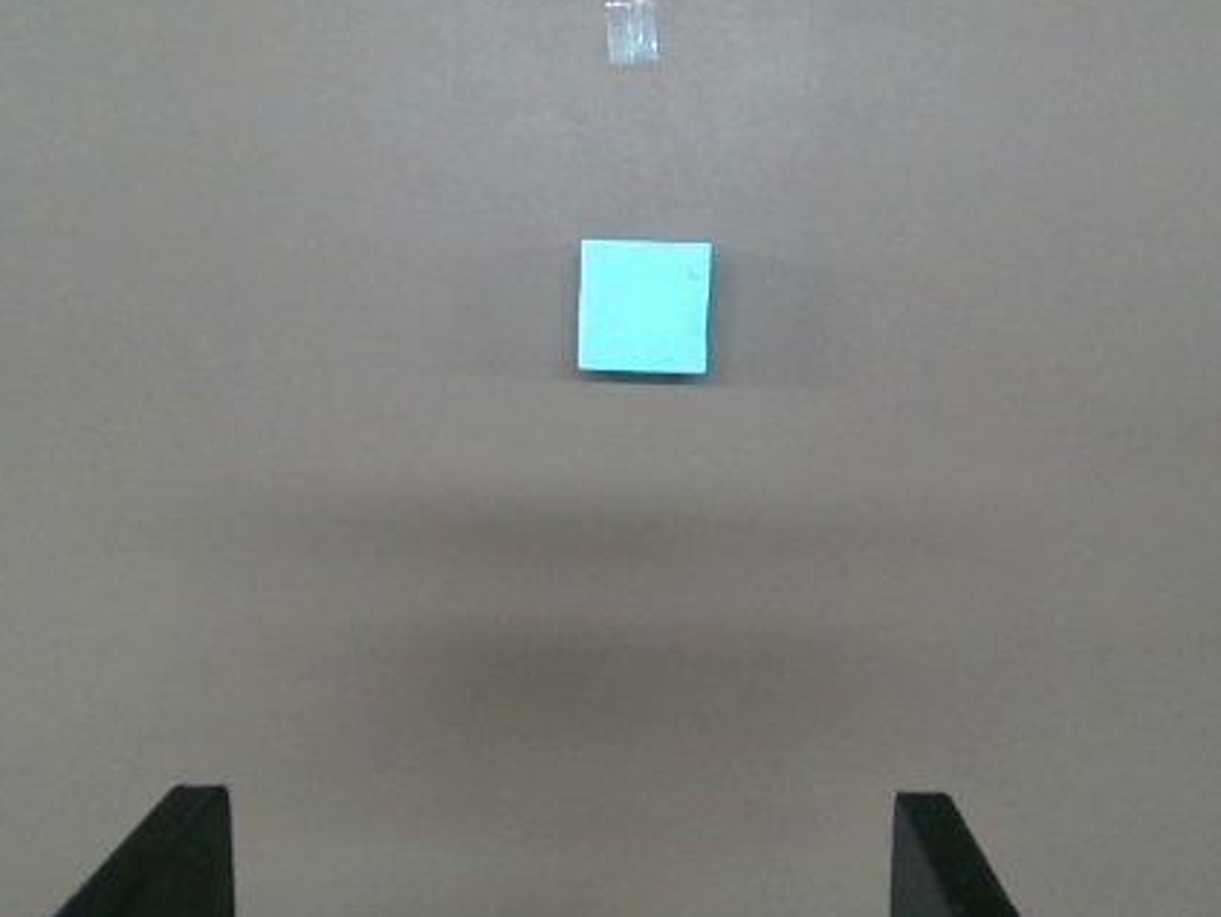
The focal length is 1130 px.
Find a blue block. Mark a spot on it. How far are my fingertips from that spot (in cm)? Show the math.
Where the fingertips would meet: at (566, 812), depth ~ 16.4 cm
Blue block: at (643, 302), depth ~ 52.0 cm
Forward = object depth - fingertip depth = 52.0 - 16.4 = 35.6 cm
Right of the fingertips ~ 1.3 cm
Down from the fingertips ~ -10.2 cm
Distance = sqrt(forward**2 + right**2 + down**2) = sqrt(35.6**2 + 1.3**2 + (-10.2)**2) = 37.1 cm
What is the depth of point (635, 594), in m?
0.579
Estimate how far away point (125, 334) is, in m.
0.565
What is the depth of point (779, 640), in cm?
58.1
